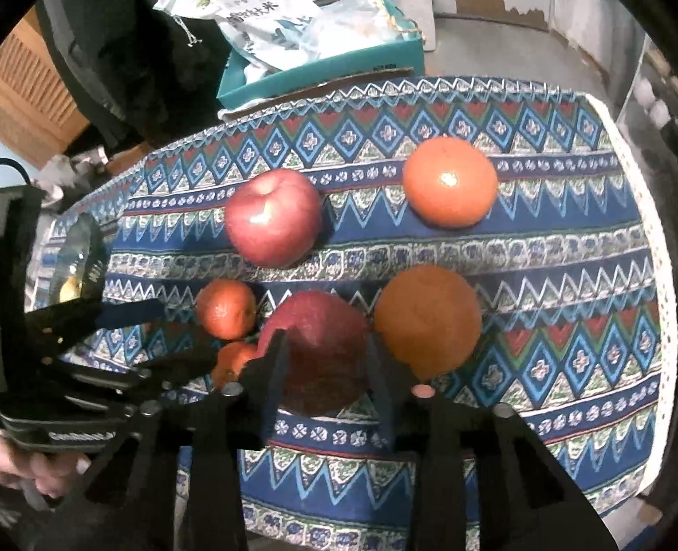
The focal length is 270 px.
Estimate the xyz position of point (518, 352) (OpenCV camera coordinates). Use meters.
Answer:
(0.122, 0.053, 0.152)

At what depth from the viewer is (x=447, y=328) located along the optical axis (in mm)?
123

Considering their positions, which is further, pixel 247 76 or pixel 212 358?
pixel 247 76

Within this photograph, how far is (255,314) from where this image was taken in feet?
0.640

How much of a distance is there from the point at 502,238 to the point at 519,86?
0.572 feet

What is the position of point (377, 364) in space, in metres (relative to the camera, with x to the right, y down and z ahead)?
(0.015, 0.034, 0.099)

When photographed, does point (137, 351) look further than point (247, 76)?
No

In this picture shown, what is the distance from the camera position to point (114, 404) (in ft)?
0.248

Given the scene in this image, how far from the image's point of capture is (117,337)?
22.4 cm

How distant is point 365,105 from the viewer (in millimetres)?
225

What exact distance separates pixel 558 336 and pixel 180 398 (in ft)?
1.015

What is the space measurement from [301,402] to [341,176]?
183 millimetres

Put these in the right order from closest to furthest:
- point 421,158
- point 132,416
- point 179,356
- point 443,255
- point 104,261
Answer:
point 132,416 < point 179,356 < point 421,158 < point 443,255 < point 104,261

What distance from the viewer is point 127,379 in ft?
0.298

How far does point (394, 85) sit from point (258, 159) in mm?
158

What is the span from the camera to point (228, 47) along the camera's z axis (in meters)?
0.396

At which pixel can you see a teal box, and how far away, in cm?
(321, 68), 33.0 cm

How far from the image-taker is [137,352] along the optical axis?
0.217 m
